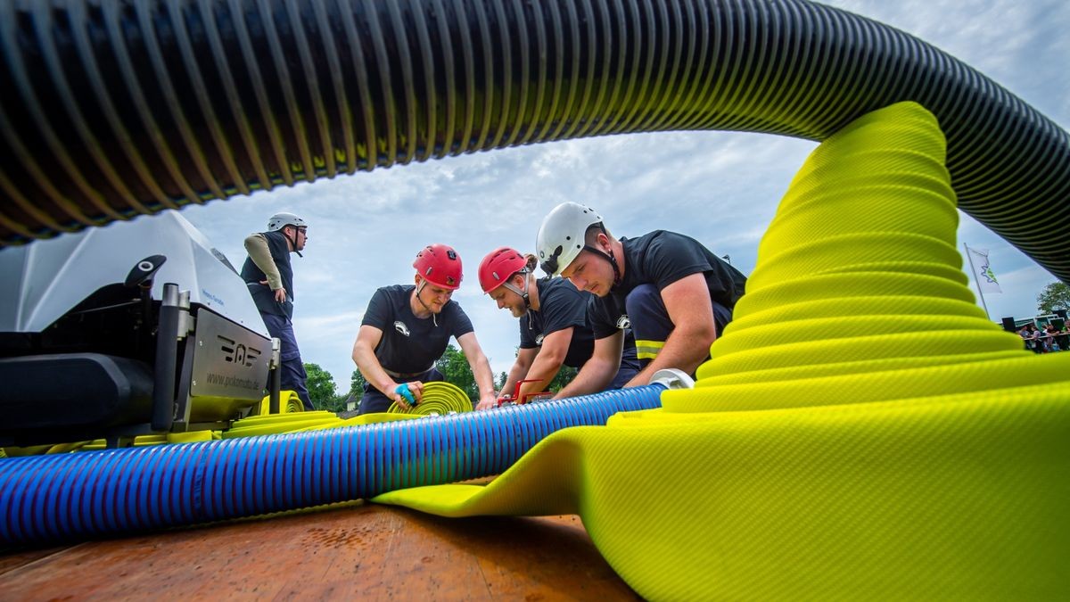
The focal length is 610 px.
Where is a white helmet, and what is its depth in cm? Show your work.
Pixel: (563, 235)
Edges: (542, 270), (582, 205)
Size in the image = √((582 - 542)² + (270 - 205)²) = 76 px
Physical size ≈ 30.0 cm
Distance = focal length · physical size / size in the image = 610 · 30.0 / 76 = 240.8 cm
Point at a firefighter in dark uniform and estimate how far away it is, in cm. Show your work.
Pixel: (638, 292)
Edges: (539, 233), (716, 337)
Size in the image = √((716 - 539)² + (337 - 233)²) = 205 px
Physical size ≈ 74.7 cm
Distance = focal length · physical size / size in the image = 610 · 74.7 / 205 = 222.3 cm
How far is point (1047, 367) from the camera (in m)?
0.853
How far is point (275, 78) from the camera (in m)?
0.859
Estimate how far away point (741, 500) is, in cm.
82.0
